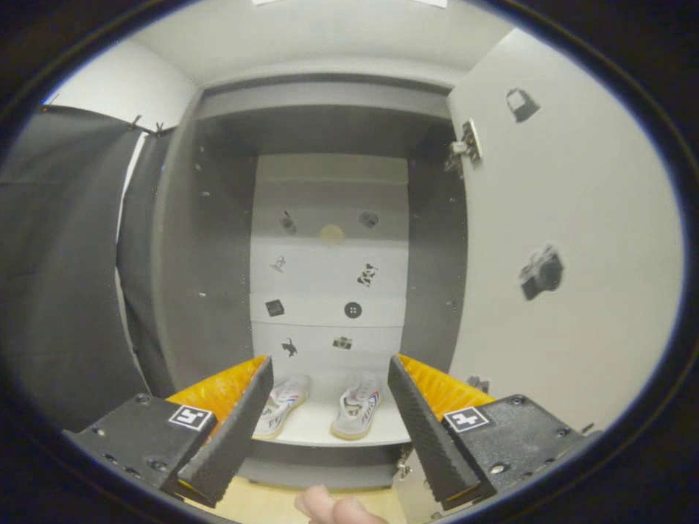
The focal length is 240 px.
Input: How far away from the viewer does the point at <365, 216> sit?
[A] 48 cm
[B] 17 cm
[C] 28 cm
Output: A
Input: How far is the shoe cabinet at <205, 241> from where the picture was taken?
[A] 55 cm
[B] 29 cm
Output: B
Input: If I'm looking through this camera, how far away is the point at <477, 290>?
[A] 62 cm
[B] 14 cm
[C] 23 cm
[D] 37 cm
Output: C
Input: Range to the point at <199, 387>?
[A] 8 cm
[B] 6 cm
Output: A
Input: What depth would a depth sensor at the camera report for the point at <359, 366>?
[A] 15 cm
[B] 27 cm
[C] 49 cm
Output: C
